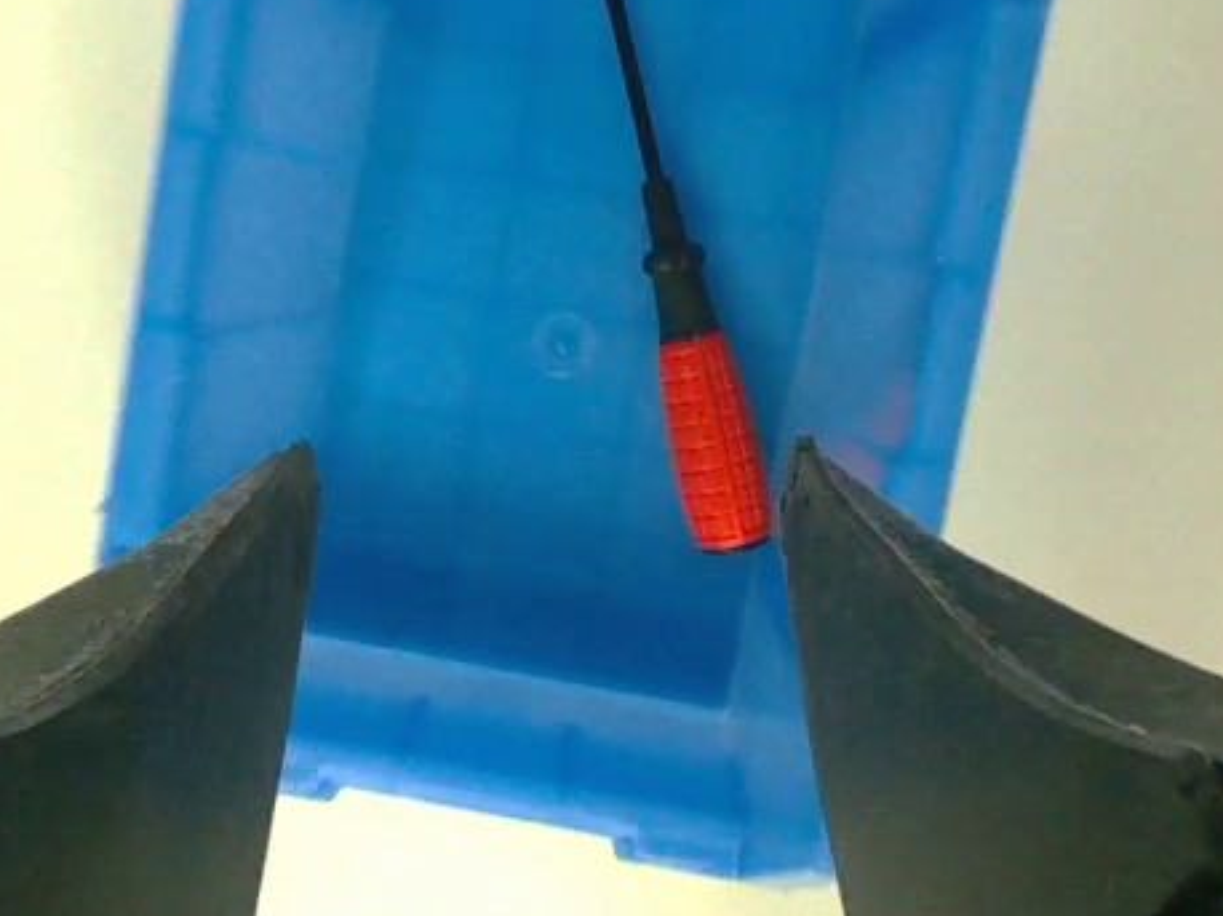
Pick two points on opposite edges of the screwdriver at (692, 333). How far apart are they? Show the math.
Real span ≈ 14.2 cm
Edge pixels: (629, 15), (736, 552)
Apparent span = √((736 - 629)² + (552 - 15)²) = 548 px
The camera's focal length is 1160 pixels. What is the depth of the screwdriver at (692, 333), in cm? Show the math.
Depth = focal length × real span / apparent span = 1160 × 14.2 / 548 = 30.1 cm
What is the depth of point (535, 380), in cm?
31.0
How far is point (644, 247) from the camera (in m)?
0.306
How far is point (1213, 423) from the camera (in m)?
0.310
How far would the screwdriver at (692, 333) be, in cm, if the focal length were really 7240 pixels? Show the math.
Depth = focal length × real span / apparent span = 7240 × 14.2 / 548 = 187.6 cm
